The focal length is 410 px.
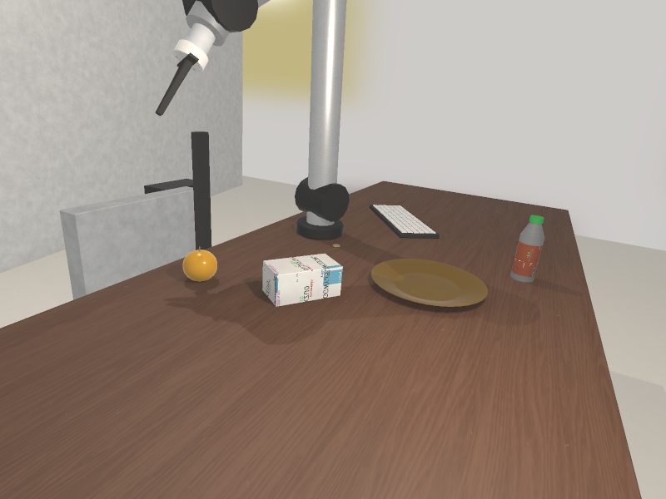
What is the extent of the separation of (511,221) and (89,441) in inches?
58.53

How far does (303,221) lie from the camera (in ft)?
3.990

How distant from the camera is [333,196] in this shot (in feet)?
3.775

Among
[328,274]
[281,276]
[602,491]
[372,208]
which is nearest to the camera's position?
[602,491]

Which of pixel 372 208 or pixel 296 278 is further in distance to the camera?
pixel 372 208

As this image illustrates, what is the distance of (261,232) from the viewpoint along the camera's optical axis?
3.942 ft

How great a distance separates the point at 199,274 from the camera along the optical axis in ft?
2.724

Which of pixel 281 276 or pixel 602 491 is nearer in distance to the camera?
pixel 602 491

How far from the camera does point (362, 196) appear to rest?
1771mm

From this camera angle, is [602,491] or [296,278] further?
[296,278]

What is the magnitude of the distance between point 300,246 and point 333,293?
0.305 m

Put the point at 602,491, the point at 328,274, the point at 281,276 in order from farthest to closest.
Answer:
the point at 328,274, the point at 281,276, the point at 602,491

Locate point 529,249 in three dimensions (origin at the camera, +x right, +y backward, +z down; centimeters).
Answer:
(46.5, -96.6, -0.1)

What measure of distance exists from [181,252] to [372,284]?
2.005 metres

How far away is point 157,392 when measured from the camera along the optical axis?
1.767ft

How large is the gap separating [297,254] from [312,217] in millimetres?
172

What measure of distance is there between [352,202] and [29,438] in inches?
52.37

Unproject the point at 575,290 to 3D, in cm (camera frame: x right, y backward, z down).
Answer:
(57.5, -96.9, 9.8)

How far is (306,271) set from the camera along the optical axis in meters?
0.788

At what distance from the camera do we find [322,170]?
44.58 inches

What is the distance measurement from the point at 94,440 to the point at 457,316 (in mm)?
621

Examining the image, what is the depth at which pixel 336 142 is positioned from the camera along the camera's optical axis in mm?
1125

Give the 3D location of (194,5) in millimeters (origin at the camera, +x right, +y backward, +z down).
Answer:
(-278, -820, -490)
